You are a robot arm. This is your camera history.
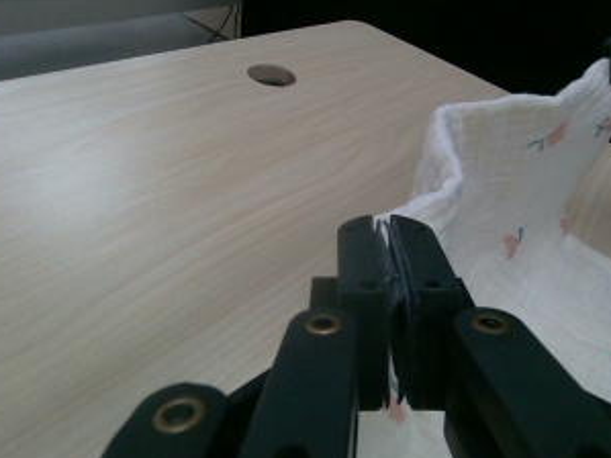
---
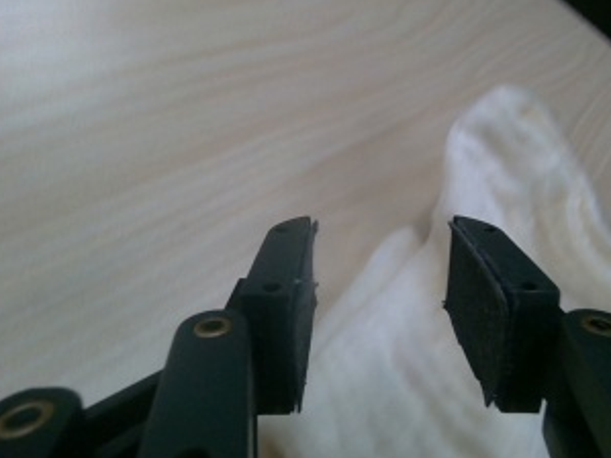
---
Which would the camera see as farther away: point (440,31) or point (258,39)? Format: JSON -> {"result": "point (440,31)"}
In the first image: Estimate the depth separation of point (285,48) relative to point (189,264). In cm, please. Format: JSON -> {"result_cm": 25.0}
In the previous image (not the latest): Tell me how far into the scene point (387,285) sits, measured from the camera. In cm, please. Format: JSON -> {"result_cm": 8.1}
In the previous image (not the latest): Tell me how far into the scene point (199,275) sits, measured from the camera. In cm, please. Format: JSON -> {"result_cm": 25.3}
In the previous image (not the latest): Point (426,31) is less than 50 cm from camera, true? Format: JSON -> {"result": false}
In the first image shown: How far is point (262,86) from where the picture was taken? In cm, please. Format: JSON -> {"result_cm": 43.0}
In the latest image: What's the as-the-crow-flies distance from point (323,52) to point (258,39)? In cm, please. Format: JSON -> {"result_cm": 3.8}
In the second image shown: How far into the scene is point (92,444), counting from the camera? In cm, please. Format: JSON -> {"result_cm": 6.2}
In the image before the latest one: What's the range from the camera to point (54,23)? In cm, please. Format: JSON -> {"result_cm": 130.7}
